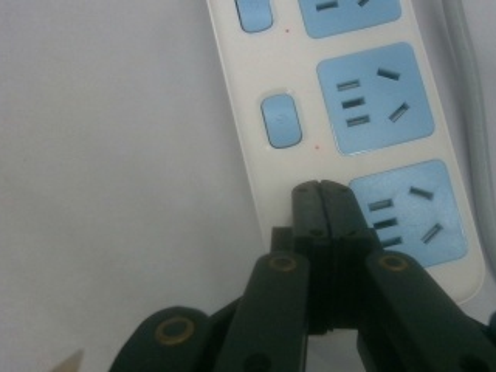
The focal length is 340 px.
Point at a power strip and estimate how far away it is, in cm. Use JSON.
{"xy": [338, 115], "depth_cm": 11.3}
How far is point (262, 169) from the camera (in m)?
0.113
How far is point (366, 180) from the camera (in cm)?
11.2
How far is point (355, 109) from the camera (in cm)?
11.3
